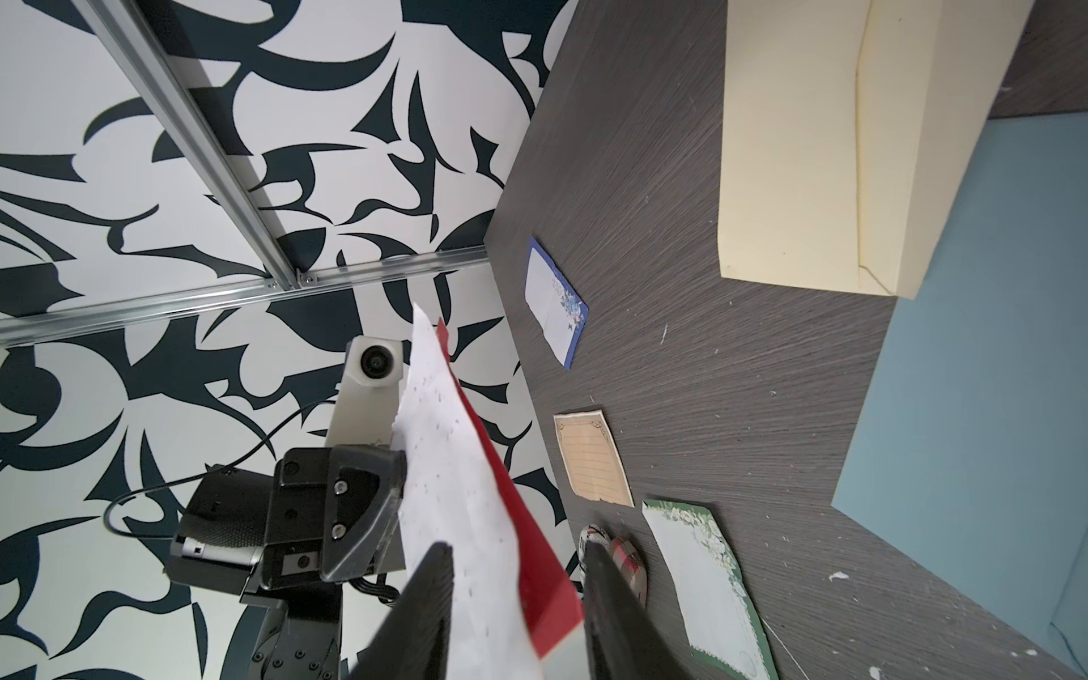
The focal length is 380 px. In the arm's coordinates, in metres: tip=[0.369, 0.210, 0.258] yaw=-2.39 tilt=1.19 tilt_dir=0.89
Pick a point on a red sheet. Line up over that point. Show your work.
Red sheet: at (500, 500)
Going straight down, the gripper lands at: (1026, 348)
Error right in the image ~ -0.020 m
Error up in the image ~ -0.003 m
Image right, in the arm's axes = (cos(yaw), sin(yaw)) = (cos(-2.39), sin(-2.39)) = (-0.731, -0.683)
Image up, in the arm's axes = (-sin(yaw), cos(yaw)) = (0.683, -0.731)
Move = error right * image right + error up * image up = -0.020 * (-0.731, -0.683) + (-0.003) * (0.683, -0.731) = (0.013, 0.016) m
Goal = tip + move = (0.369, 0.210) + (0.013, 0.016) = (0.382, 0.226) m
Length of the move = sqrt(0.013**2 + 0.016**2) = 0.021 m
Lined up before moving (within 0.02 m)? 0.021 >= 0.02, so no
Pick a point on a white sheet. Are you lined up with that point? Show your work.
White sheet: at (452, 471)
Going straight down, the gripper lands at: (1026, 348)
Error right in the image ~ -0.045 m
Error up in the image ~ -0.016 m
Image right, in the arm's axes = (cos(yaw), sin(yaw)) = (cos(-2.39), sin(-2.39)) = (-0.731, -0.683)
Image up, in the arm's axes = (-sin(yaw), cos(yaw)) = (0.683, -0.731)
Move = error right * image right + error up * image up = -0.045 * (-0.731, -0.683) + (-0.016) * (0.683, -0.731) = (0.022, 0.042) m
Goal = tip + move = (0.369, 0.210) + (0.022, 0.042) = (0.391, 0.252) m
Length of the move = sqrt(0.022**2 + 0.042**2) = 0.047 m
Lined up (within 0.02 m)? 0.047 >= 0.02, so no
